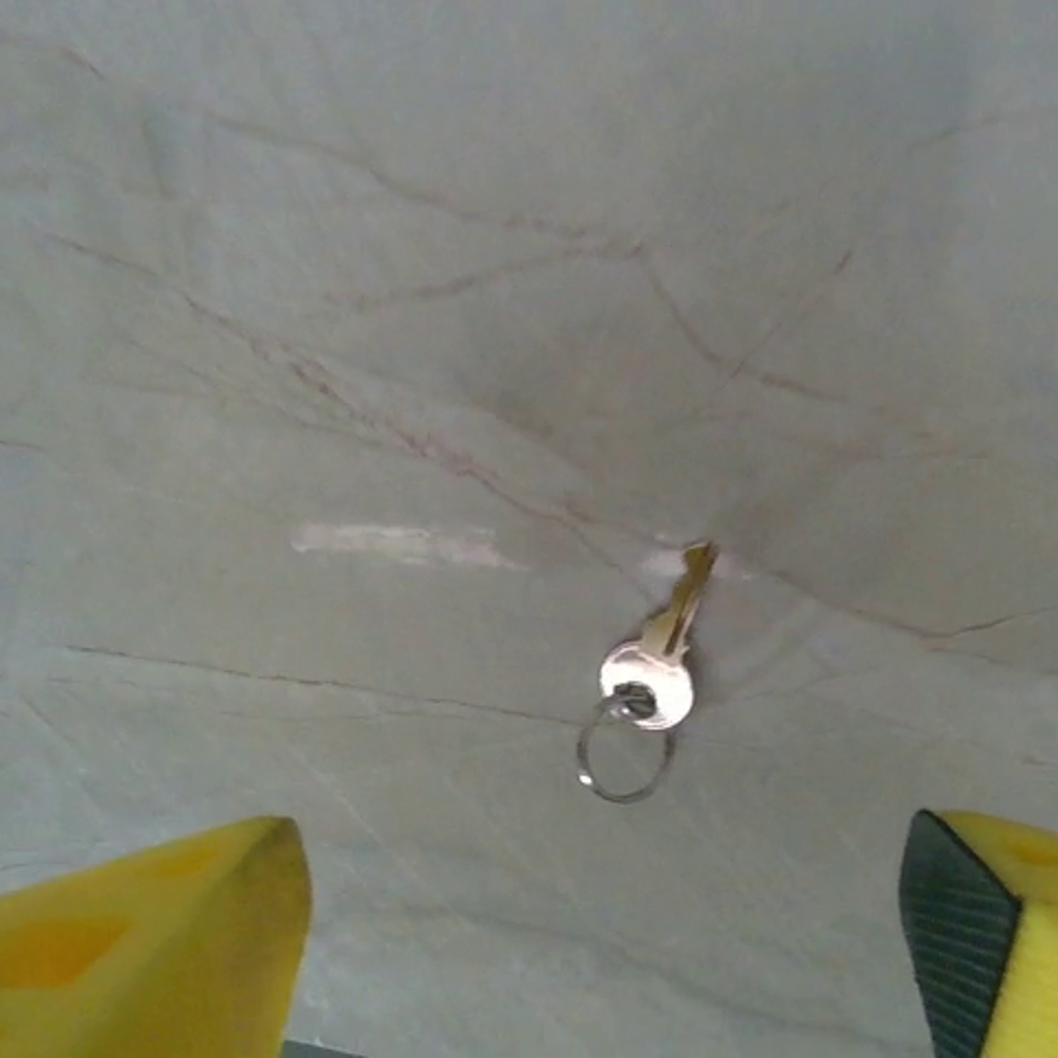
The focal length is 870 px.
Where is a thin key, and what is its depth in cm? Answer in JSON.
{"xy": [662, 638], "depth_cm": 12.2}
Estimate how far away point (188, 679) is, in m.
0.148
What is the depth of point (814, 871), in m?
0.134
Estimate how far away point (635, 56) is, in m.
0.095
